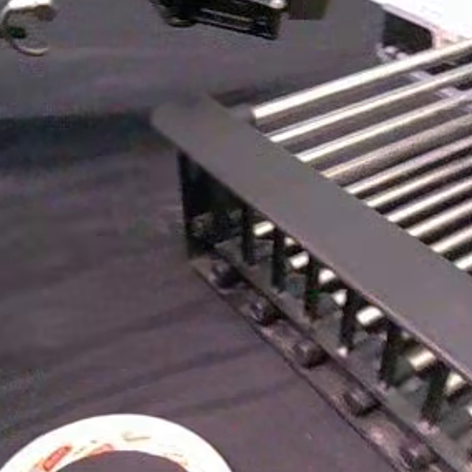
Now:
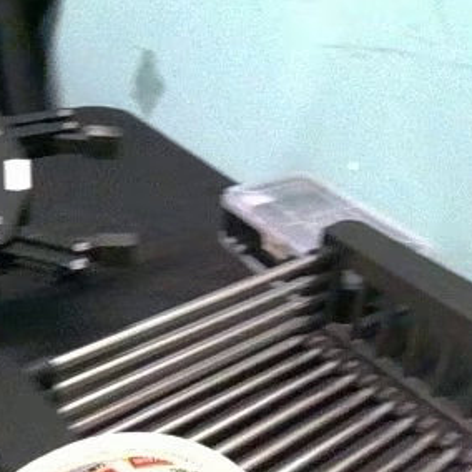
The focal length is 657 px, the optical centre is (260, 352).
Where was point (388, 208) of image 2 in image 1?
out of view
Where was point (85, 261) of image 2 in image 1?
[282, 3]
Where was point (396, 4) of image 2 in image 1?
out of view
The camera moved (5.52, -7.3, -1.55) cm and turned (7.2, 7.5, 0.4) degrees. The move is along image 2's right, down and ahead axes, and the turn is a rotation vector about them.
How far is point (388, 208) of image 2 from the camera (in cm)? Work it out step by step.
In image 1: out of view, so can't triangulate
Estimated depth ≈ 51.6 cm
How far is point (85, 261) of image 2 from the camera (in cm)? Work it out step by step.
In image 1: (282, 3)
Lens distortion: small
Without the rotation = (282, 3) rotated by (-7.2, -7.5, -0.4) degrees = (195, 102)
Parallax in y = 102 - 261 = -159 px
Pixels from centre = 102 - 352 = -250 px
Depth = (focal length · move down - pixels from centre · move ahead) / parallax = (657 · (-7.3) - (-250) · (-1.55)) / (-159) = (-4796.1 - 387.5) / (-159) = -5183.6 / (-159) = 32.6 cm
